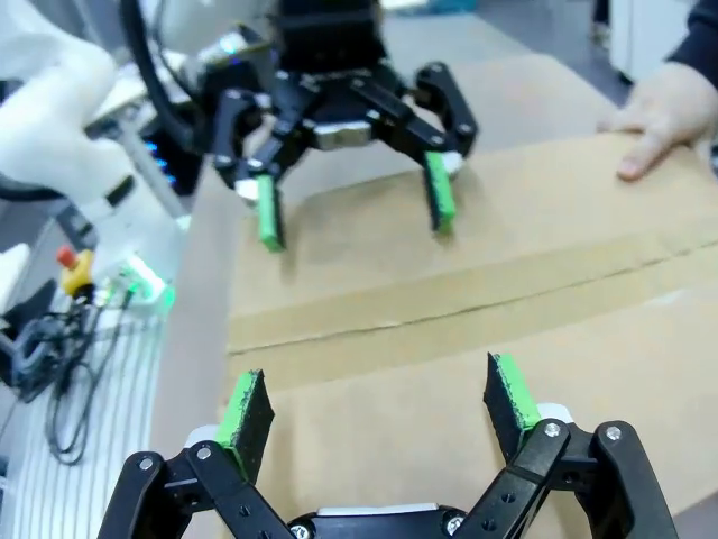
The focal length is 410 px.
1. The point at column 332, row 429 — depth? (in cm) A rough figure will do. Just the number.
17
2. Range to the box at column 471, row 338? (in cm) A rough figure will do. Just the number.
19
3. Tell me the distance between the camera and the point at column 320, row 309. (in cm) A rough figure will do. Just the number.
22
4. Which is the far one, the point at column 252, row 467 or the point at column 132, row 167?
point at column 132, row 167
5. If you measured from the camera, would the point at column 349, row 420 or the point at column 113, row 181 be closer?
point at column 349, row 420
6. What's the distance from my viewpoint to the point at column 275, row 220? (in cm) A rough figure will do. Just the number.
21
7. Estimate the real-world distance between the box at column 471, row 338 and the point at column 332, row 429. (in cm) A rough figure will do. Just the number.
8
